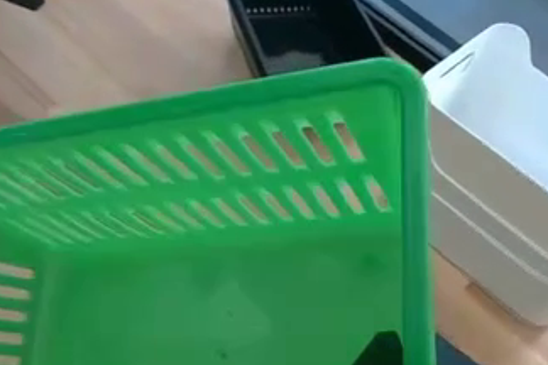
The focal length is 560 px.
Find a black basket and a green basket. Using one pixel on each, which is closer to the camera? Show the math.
Black basket: at (303, 29), depth ≈ 56.9 cm
Green basket: at (115, 277), depth ≈ 18.9 cm
Compare the depths: 18.9 < 56.9
Closer: green basket
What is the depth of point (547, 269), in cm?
38.6
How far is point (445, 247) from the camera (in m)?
0.45
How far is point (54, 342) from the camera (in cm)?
18.7
